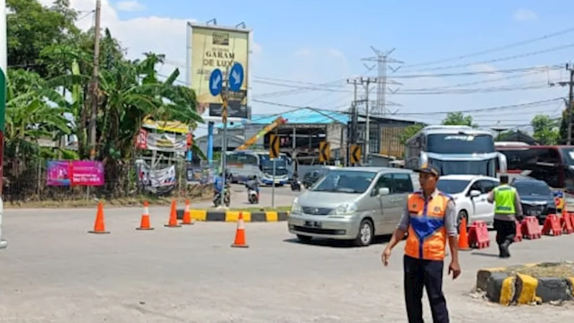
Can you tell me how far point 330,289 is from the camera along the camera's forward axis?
427 inches

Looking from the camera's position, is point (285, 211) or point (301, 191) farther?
point (301, 191)

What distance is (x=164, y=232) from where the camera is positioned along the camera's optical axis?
1970cm

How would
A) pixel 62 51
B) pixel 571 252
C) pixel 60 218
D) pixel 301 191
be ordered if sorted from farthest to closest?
1. pixel 301 191
2. pixel 62 51
3. pixel 60 218
4. pixel 571 252

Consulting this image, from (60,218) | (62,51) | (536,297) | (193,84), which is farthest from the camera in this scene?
(193,84)

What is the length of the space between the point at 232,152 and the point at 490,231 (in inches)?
1853

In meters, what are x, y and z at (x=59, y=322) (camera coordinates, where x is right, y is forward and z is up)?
(-2.44, 8.03, -1.71)

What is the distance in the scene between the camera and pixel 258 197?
35440 millimetres

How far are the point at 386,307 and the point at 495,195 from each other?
6.75m

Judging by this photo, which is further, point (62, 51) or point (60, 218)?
point (62, 51)

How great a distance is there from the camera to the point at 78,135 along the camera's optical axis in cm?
3173

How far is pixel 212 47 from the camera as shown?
43.9 metres

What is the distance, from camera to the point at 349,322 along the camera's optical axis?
8554 millimetres

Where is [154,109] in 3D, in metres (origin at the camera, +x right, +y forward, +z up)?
(-5.40, 30.68, 2.11)

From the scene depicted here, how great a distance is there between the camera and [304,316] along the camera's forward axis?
8.80 metres

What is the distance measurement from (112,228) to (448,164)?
44.7 feet

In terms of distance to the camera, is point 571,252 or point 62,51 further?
point 62,51

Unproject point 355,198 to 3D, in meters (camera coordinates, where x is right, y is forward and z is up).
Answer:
(1.57, 17.33, -0.86)

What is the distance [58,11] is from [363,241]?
1405 inches

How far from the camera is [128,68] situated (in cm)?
3162

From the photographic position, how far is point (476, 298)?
1041 centimetres

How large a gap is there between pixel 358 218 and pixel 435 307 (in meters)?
9.91

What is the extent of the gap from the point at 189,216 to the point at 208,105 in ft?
74.8
